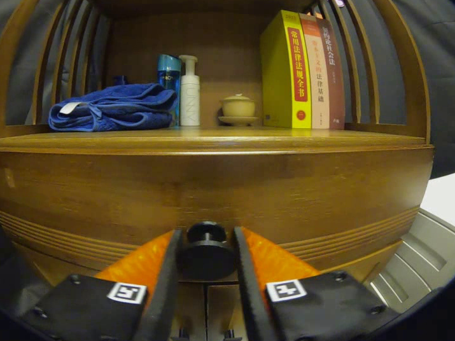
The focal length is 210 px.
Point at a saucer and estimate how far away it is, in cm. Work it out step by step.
Pixel: (238, 121)
Edge pixels: (220, 120), (256, 121)
Apparent span = sqrt((256 - 220)**2 + (121 - 120)**2) = 36 px
True span ~ 8.3 cm
Depth = focal length * true span / apparent span = 210 * 8.3 / 36 = 48.4 cm
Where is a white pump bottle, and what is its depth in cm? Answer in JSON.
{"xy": [190, 79], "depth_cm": 47.2}
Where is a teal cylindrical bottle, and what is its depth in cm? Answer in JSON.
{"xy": [170, 62], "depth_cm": 44.7}
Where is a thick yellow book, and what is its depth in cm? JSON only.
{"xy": [283, 54], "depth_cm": 35.9}
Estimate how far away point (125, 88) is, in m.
0.314
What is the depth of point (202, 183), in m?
0.152
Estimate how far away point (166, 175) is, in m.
0.151
